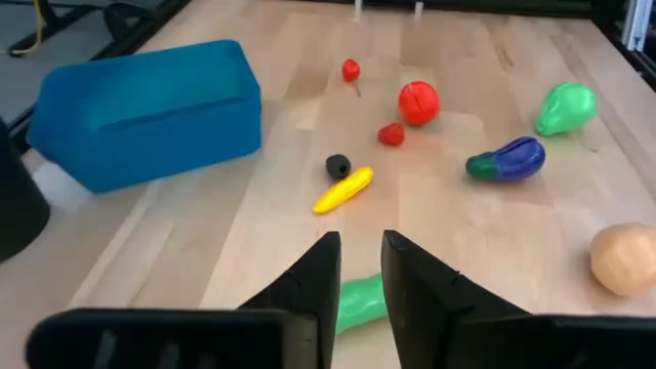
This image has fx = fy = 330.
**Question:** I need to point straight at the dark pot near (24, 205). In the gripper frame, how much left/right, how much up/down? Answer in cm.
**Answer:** left 24.8 centimeters, down 4.4 centimeters

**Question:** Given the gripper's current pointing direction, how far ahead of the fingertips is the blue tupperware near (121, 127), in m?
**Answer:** approximately 0.174 meters

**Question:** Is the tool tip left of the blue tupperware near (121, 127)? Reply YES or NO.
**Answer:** NO

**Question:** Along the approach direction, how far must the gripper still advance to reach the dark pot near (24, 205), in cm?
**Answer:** approximately 13.7 centimeters

